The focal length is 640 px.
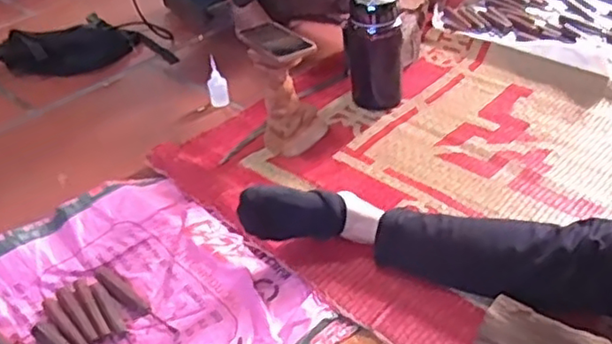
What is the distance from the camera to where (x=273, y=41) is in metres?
1.12

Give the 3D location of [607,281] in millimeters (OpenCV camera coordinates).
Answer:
(349, 127, 710)

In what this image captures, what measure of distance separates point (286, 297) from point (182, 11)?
103.3 cm

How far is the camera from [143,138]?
1219 millimetres

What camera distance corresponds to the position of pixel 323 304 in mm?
827

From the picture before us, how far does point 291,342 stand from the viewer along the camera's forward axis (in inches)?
31.12

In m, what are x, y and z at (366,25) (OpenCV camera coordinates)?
(0.109, -0.259, 1.123)

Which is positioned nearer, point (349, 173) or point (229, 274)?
point (229, 274)

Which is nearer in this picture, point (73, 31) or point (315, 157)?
point (315, 157)

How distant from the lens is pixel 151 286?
0.89 m

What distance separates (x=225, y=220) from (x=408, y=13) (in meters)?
0.61

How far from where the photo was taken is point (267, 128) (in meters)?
1.14

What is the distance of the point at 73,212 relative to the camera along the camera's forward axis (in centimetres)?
98.3

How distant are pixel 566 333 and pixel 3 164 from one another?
981 mm

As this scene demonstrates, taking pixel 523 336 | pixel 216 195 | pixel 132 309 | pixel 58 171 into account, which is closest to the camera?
pixel 523 336

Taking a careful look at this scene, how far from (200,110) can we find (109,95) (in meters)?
0.22

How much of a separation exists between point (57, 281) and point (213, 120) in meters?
0.44

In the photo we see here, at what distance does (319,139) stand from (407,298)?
414 millimetres

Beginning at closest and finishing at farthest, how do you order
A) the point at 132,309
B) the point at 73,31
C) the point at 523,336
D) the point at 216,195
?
the point at 523,336 < the point at 132,309 < the point at 216,195 < the point at 73,31

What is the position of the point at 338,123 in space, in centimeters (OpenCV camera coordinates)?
(6.3, -9.1, 119.1)

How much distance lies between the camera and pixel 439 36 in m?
1.37

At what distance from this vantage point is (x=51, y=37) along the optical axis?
4.733 feet

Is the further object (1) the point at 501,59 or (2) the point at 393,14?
(1) the point at 501,59
